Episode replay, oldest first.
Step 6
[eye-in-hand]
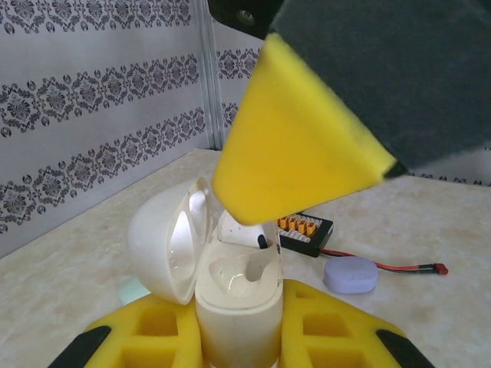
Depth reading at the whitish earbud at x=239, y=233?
approx. 87 millimeters

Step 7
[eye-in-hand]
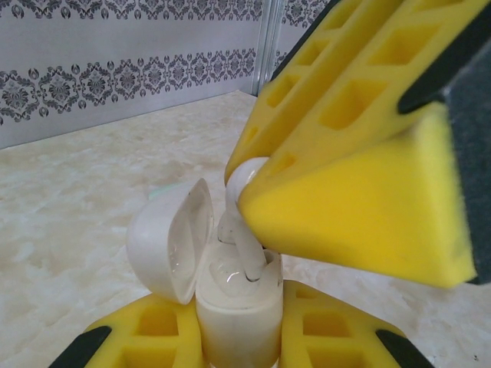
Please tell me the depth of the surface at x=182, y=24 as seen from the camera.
approx. 581 millimeters

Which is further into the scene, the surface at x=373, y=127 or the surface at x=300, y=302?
the surface at x=300, y=302

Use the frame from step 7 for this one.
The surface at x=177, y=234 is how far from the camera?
approx. 70 millimeters

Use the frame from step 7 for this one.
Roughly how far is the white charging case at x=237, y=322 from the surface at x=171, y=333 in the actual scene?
approx. 20 millimeters

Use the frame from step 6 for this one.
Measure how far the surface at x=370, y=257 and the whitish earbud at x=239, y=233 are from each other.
approx. 359 millimeters

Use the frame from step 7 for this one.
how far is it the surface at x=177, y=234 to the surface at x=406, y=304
approx. 302 millimeters

